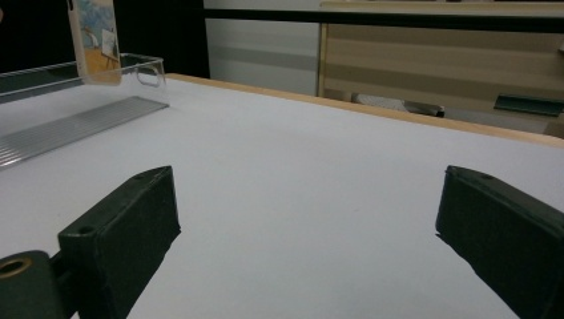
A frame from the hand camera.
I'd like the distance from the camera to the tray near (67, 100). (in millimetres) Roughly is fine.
339
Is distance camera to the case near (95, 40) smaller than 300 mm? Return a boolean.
False
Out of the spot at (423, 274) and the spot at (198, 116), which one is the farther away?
spot at (198, 116)
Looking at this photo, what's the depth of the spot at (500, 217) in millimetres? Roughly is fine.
73
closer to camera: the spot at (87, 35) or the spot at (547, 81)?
spot at (87, 35)
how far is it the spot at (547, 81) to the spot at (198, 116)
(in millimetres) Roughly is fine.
1341
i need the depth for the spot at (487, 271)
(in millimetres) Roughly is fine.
77
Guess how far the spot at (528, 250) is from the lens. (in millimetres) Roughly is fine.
66
